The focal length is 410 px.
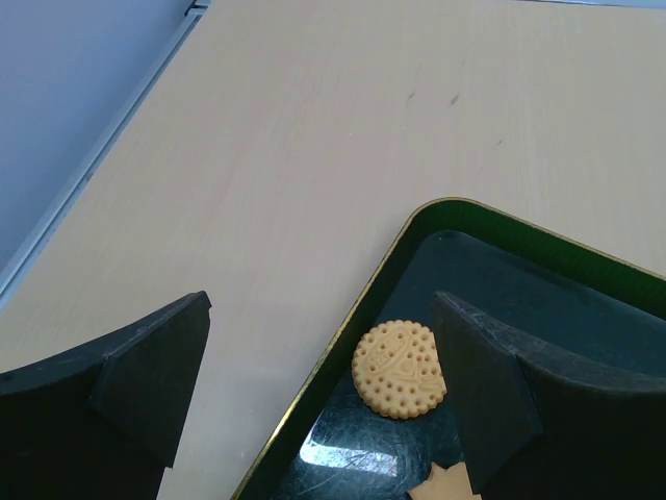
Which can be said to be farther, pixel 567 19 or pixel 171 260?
pixel 567 19

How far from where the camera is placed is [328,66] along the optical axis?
351 millimetres

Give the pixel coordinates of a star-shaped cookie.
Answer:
(445, 485)

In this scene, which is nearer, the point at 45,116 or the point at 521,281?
the point at 521,281

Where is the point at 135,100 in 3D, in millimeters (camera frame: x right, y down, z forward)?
(-177, -137, 357)

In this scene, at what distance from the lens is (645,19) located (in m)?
0.359

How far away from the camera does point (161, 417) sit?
111mm

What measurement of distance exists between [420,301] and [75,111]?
1.018 ft

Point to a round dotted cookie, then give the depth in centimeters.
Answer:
(401, 368), 19.6 centimeters

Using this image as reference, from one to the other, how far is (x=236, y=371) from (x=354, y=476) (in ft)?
0.259

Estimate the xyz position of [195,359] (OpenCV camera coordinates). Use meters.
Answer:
(-0.048, 0.035, 0.137)

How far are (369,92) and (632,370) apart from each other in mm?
259

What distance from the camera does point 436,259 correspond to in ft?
0.795

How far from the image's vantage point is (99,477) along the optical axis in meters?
0.083

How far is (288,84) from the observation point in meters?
0.340

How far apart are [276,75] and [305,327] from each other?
23.2cm

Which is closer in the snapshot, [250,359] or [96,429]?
[96,429]

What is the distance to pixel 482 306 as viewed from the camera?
22.5 centimetres

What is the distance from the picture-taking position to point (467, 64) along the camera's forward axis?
1.120 feet
